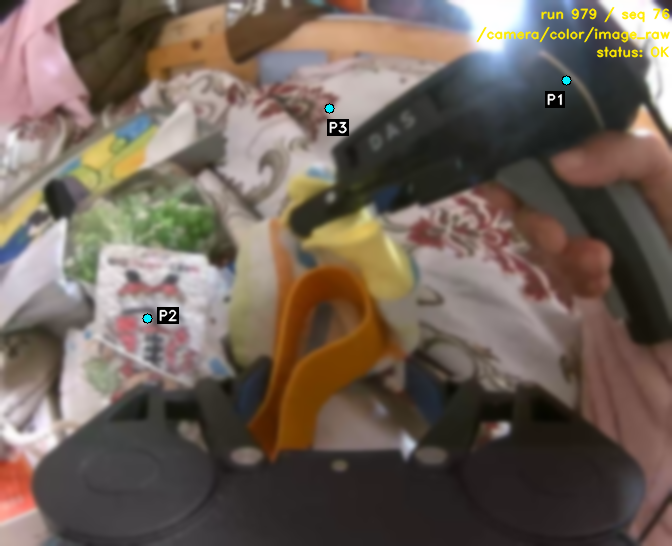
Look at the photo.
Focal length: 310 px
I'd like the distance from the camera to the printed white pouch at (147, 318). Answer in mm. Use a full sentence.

The printed white pouch at (147, 318) sits 115 millimeters from the camera.

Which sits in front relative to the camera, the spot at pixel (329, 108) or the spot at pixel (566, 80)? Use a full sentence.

Between the spot at pixel (329, 108) and the spot at pixel (566, 80), the one that comes first in depth is the spot at pixel (566, 80).

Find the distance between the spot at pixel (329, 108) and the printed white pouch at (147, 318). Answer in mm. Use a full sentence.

The distance separating the spot at pixel (329, 108) and the printed white pouch at (147, 318) is roughly 301 millimeters.

